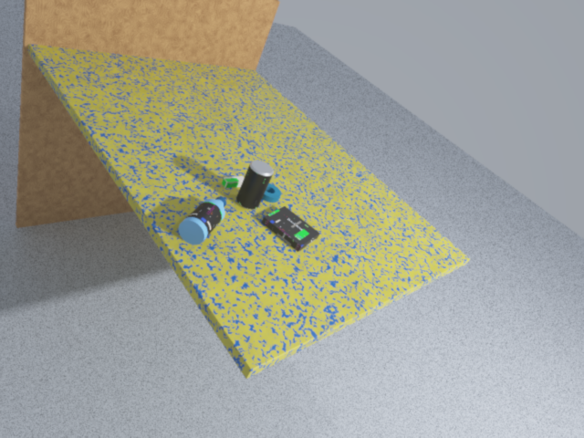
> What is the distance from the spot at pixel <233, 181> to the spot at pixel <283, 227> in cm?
roughly 20.4 centimeters
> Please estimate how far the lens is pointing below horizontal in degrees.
roughly 33 deg
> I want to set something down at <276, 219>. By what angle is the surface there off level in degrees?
roughly 1 deg
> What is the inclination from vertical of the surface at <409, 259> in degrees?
roughly 90 deg
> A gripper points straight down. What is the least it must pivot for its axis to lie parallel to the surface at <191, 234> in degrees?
roughly 0 deg
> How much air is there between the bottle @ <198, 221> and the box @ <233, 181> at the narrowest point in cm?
roughly 11.0 centimeters
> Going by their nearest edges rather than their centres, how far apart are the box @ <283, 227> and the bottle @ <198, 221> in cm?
roughly 10.6 centimeters
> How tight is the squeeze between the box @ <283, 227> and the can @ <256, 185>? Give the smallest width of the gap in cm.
roughly 4.3 centimeters
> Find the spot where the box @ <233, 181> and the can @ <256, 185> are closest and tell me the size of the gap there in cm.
roughly 3.4 centimeters
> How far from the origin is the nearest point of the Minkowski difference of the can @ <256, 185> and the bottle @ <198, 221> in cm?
roughly 7.0 centimeters
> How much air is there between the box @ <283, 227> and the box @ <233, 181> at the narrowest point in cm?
roughly 13.0 centimeters
